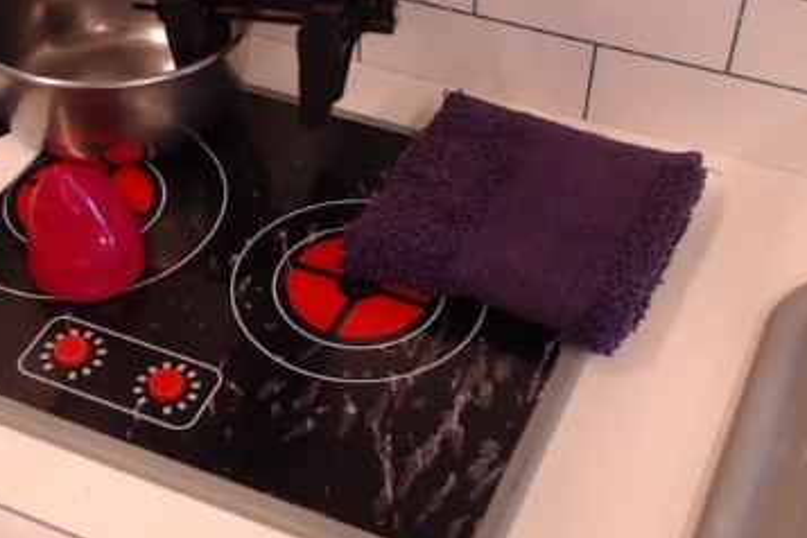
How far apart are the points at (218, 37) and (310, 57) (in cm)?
4.7
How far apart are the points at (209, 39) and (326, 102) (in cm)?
5.2
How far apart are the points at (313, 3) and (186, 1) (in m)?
0.047
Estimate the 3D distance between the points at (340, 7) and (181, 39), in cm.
6.4
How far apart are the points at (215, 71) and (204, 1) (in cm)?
3.2
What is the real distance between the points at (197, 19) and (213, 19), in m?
0.017
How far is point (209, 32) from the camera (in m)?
0.530
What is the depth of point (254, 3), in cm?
50.9
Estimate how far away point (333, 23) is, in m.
0.494
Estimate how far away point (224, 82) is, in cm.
54.7
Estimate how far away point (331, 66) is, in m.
0.504
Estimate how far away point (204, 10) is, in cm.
50.9
